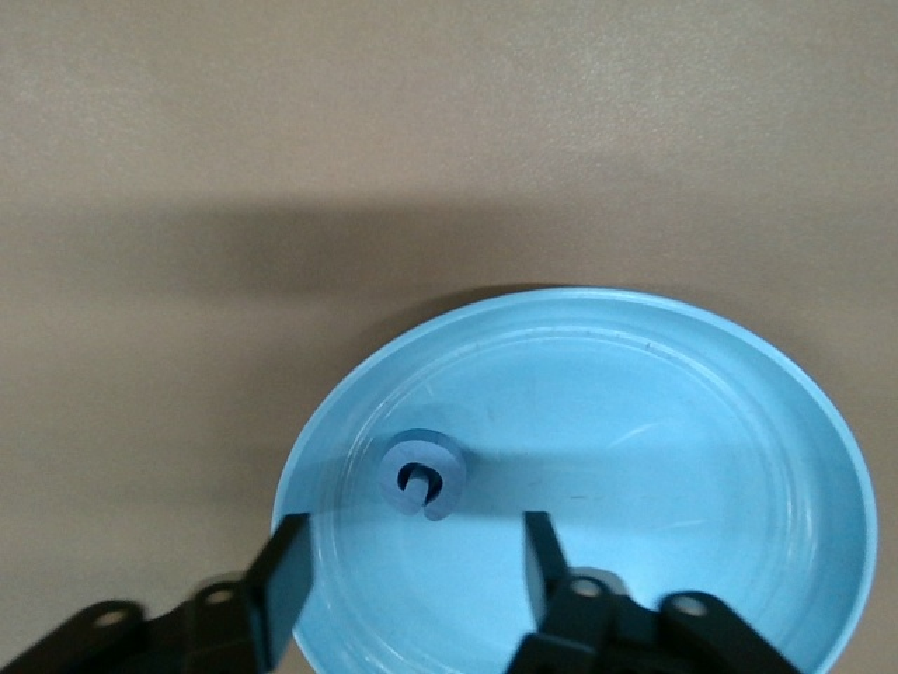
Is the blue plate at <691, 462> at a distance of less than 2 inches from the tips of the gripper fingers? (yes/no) No
